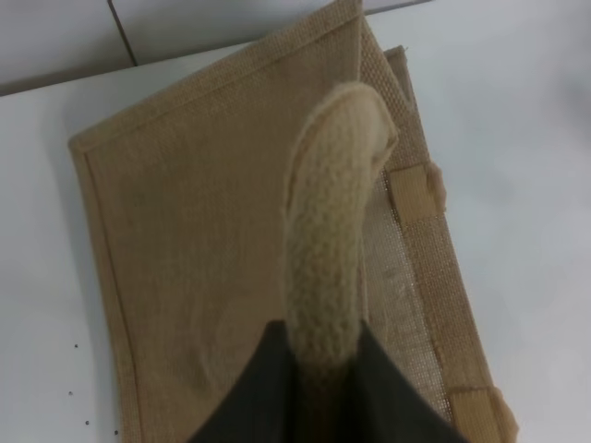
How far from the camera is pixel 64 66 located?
45.9 centimetres

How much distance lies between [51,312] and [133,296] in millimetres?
68

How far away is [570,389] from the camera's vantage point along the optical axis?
15.15 inches

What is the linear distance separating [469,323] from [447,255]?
4.8 cm

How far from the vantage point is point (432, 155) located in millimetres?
405

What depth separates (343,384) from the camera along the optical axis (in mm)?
100

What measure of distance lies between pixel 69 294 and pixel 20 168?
10.6cm

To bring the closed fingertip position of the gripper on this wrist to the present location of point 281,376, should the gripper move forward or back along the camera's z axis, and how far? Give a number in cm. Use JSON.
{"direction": "back", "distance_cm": 2.8}

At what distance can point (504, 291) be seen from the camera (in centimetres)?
39.3

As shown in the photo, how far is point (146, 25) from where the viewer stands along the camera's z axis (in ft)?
1.441

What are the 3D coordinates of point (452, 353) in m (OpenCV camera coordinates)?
(0.100, 0.086, 0.375)

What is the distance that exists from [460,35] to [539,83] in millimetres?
70

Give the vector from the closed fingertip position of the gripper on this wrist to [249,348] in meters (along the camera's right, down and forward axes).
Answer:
(-0.038, 0.053, 0.253)

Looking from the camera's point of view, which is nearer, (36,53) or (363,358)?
(363,358)

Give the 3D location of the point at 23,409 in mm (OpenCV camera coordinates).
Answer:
(-202, 134, 411)

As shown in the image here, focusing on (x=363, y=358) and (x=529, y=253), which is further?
(x=529, y=253)

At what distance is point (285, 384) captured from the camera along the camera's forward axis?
3.67 inches

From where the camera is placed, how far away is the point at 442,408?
1.212 ft

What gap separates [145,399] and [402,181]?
238 mm

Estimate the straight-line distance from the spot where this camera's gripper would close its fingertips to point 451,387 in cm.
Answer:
27.6

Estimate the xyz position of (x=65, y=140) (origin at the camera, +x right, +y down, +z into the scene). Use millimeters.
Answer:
(-184, -66, 441)

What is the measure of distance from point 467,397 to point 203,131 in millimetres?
256

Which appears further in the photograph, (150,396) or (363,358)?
(150,396)

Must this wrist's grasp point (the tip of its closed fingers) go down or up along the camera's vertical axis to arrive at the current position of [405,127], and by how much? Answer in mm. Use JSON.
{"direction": "up", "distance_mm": 100}

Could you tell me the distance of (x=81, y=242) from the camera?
43.0 centimetres
